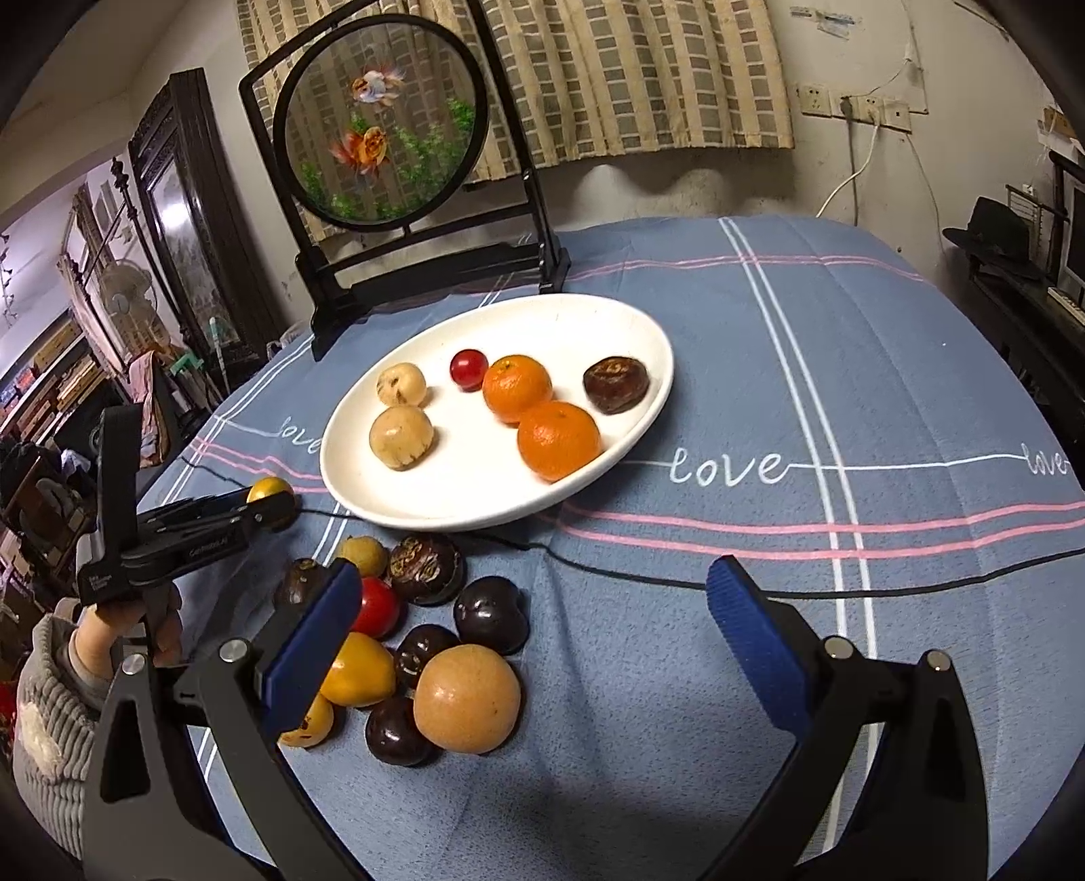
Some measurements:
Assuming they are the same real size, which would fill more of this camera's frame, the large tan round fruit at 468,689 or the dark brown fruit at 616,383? the large tan round fruit
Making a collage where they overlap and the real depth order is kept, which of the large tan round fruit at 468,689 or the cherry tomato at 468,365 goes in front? the large tan round fruit
